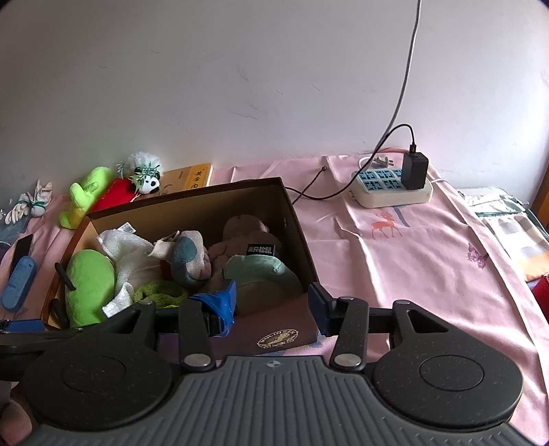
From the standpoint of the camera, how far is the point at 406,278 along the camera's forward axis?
330mm

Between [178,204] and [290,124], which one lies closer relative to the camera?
[178,204]

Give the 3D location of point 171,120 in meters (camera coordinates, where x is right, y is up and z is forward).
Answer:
(-0.242, 0.241, 0.533)

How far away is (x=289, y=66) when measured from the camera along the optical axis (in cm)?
48.6

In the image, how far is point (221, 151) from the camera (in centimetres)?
59.9

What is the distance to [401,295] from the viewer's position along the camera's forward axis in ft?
1.010

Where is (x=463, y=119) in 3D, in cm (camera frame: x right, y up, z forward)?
(56.8, 31.1, 57.1)

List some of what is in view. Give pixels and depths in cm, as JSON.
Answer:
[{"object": "whole power strip", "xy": [391, 189], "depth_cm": 44.4}, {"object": "pink sheet", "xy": [412, 257], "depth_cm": 35.7}]

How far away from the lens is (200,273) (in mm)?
268

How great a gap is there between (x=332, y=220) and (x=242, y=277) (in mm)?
239

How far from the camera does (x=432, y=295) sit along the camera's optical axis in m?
0.300

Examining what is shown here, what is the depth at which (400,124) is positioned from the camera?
0.585 meters

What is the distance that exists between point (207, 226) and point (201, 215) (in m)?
0.021

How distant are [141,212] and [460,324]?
478 mm

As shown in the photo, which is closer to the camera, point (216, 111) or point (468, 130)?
point (216, 111)

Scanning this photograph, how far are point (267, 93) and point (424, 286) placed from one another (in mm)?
491

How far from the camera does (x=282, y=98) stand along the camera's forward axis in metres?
0.532

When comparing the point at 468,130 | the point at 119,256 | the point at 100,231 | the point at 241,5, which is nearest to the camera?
the point at 119,256
